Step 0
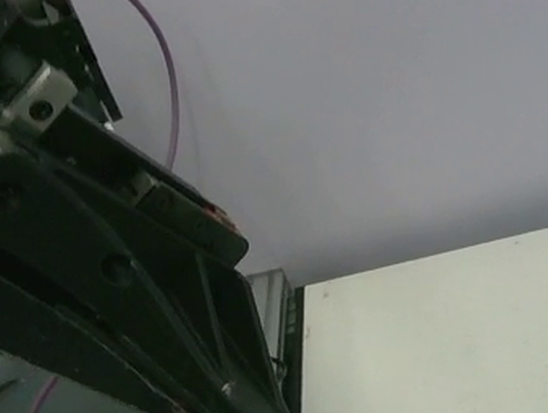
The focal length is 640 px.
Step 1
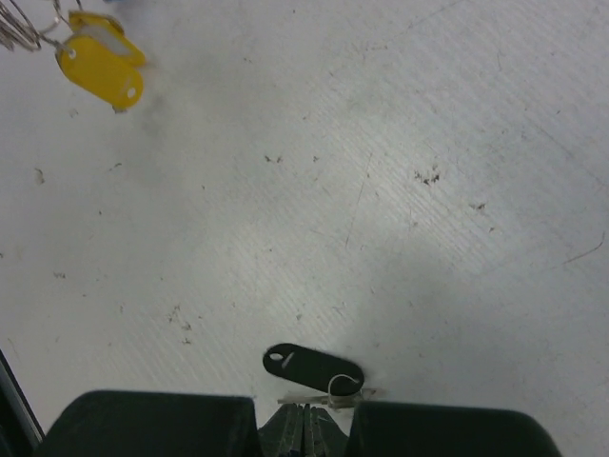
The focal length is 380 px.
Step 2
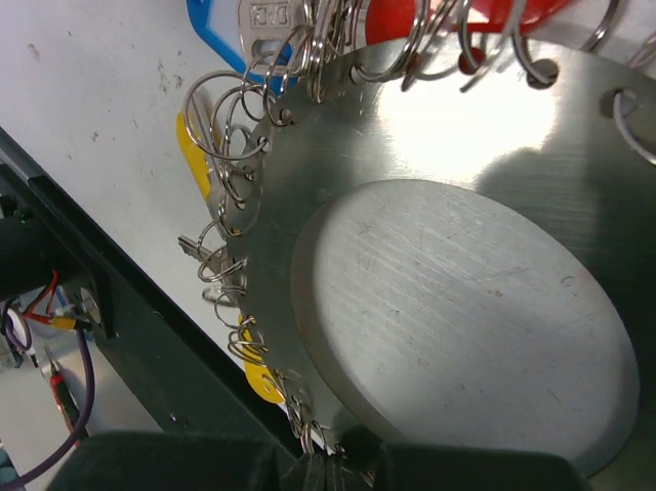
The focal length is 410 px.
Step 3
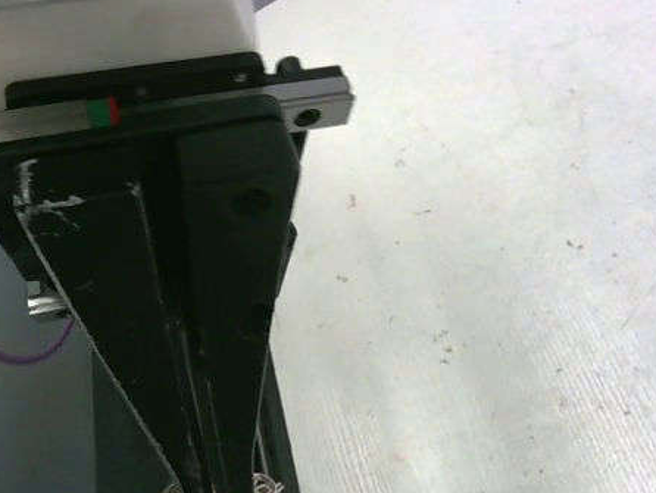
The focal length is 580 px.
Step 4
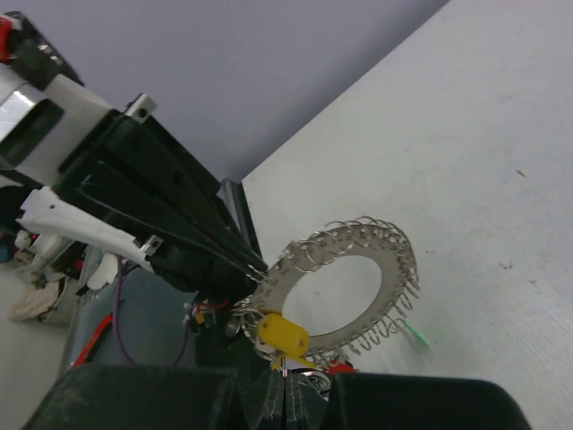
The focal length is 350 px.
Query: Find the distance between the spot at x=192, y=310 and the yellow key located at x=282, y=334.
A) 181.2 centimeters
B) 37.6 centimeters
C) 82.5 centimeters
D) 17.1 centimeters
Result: B
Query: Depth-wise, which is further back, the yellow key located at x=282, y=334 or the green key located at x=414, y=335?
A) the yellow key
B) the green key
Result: B
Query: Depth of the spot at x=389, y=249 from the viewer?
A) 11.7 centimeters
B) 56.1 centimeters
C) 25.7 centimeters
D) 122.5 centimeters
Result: C
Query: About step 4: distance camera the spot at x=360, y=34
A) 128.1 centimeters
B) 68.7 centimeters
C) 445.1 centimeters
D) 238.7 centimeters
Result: B
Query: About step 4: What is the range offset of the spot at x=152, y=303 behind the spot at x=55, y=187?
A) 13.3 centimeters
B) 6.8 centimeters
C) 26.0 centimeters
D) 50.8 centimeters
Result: D
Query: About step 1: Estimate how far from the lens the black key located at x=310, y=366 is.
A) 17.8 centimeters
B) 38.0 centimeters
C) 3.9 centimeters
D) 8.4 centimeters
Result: A
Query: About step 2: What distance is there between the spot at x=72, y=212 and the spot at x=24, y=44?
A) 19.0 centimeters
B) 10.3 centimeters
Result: B
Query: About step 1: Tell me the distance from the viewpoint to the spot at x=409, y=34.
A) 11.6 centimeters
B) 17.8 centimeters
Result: B
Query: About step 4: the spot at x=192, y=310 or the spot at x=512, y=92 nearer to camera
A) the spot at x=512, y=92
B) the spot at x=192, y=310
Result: A
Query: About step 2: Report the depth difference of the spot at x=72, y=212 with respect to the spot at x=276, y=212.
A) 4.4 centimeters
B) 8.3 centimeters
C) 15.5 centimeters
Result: C
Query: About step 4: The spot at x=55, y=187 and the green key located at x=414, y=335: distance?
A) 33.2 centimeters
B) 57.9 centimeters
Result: A
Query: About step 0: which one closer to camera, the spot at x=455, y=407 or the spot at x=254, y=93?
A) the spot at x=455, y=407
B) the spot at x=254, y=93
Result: A
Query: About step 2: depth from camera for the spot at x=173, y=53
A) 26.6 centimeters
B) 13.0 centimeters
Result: B
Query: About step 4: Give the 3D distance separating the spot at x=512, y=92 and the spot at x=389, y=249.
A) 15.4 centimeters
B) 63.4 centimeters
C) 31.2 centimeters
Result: C
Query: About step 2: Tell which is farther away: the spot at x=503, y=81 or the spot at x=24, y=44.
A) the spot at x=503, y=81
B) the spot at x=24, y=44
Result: B
